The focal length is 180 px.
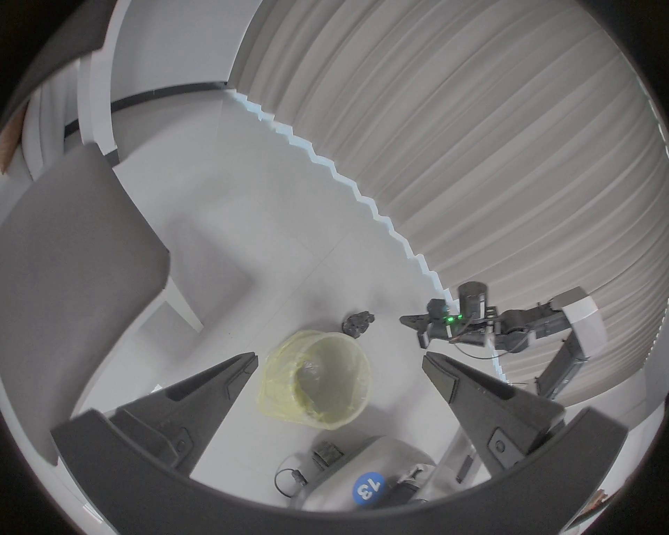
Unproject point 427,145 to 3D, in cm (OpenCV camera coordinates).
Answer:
(54.7, -73.2, 87.0)

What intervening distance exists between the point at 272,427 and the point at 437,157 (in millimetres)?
1464

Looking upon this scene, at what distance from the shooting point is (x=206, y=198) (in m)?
0.643

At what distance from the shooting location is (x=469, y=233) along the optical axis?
1033 millimetres

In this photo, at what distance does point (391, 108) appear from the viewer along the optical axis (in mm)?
802

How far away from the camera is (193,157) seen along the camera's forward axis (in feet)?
2.210

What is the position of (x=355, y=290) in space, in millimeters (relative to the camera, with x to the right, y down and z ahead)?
(101, 103, 865)

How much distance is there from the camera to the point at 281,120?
111.6cm

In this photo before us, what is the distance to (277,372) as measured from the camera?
381mm

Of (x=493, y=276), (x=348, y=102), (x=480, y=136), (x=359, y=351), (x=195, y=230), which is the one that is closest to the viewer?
(x=359, y=351)

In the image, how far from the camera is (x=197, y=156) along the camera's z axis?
0.688 m

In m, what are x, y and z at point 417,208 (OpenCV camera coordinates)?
(0.553, -0.402, 1.108)

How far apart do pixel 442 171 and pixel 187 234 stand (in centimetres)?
133.0

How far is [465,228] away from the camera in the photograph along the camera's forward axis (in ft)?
3.391

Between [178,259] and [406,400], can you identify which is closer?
[178,259]

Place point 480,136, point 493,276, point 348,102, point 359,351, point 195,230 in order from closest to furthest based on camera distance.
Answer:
point 359,351, point 195,230, point 480,136, point 348,102, point 493,276

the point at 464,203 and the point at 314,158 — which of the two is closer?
the point at 464,203

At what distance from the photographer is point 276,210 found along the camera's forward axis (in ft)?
2.679

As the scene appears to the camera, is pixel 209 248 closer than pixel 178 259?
No

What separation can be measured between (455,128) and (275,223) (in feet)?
3.637

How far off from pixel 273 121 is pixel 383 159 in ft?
3.054

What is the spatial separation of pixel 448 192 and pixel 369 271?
2.304ft

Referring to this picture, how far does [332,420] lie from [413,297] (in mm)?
938
